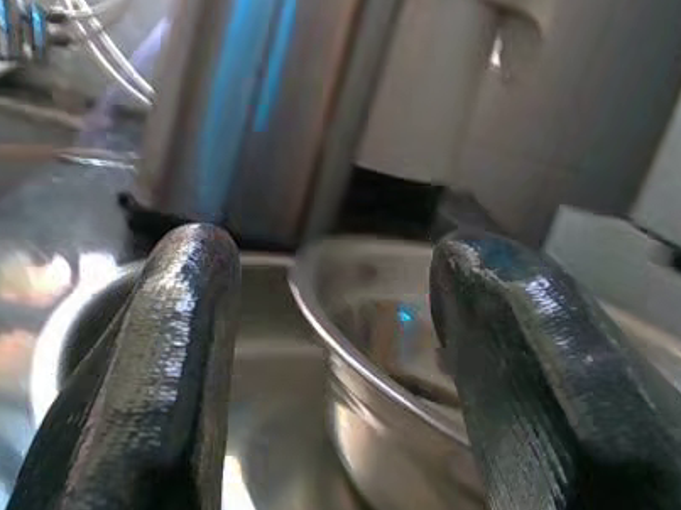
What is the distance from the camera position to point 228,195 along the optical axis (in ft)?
1.09

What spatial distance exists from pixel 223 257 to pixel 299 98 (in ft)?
0.82

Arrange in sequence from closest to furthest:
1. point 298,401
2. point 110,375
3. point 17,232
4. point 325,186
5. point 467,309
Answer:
point 110,375, point 467,309, point 298,401, point 17,232, point 325,186

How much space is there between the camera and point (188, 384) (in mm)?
61

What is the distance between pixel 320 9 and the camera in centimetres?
31.1

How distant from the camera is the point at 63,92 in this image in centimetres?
54.3

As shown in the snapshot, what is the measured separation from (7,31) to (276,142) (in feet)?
0.68

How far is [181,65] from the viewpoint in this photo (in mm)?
318

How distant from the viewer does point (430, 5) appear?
1.512 feet

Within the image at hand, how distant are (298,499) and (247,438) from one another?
2.4 centimetres

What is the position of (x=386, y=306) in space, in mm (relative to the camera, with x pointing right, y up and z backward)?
(15, -17, -231)

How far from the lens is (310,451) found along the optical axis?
0.20m

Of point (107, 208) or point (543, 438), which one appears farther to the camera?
point (107, 208)

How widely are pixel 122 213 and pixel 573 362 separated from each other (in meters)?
0.32

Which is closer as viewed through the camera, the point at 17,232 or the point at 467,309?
the point at 467,309

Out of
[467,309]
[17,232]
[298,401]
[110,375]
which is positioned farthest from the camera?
[17,232]

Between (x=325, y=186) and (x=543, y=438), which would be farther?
(x=325, y=186)

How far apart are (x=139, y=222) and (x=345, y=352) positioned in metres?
0.22

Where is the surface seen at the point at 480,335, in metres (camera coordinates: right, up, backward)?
(0.017, -0.009, -0.084)

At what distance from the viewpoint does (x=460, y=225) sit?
527 millimetres

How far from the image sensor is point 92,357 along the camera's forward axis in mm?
65

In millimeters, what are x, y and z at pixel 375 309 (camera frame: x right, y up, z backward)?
(11, -18, -229)
